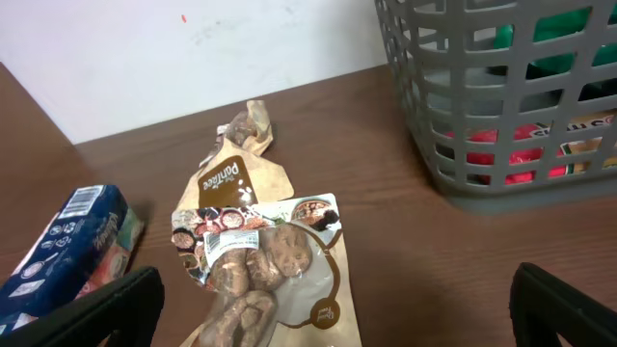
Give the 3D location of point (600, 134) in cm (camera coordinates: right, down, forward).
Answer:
(19.7, -2.7, 21.1)

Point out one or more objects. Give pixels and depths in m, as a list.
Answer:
- packet (265,265): 0.255 m

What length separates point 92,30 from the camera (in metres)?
0.549

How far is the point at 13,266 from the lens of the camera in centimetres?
40.1

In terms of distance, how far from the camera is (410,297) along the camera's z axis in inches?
9.63

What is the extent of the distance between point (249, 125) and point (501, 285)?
0.342m

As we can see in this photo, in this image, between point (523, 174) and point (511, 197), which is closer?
point (523, 174)

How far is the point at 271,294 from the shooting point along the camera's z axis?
0.257 metres

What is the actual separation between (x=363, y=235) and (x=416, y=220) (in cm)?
5.3

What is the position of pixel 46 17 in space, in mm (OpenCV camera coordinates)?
(-456, -271, 535)

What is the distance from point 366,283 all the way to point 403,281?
0.030 meters

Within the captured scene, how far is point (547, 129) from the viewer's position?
217 mm

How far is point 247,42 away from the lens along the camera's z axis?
1.861 feet

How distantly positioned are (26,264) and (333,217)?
28.7 centimetres

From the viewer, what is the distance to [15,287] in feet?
0.861

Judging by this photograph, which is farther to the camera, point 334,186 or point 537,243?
point 334,186

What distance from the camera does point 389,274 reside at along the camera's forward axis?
264 millimetres

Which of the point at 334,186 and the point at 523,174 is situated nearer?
the point at 523,174
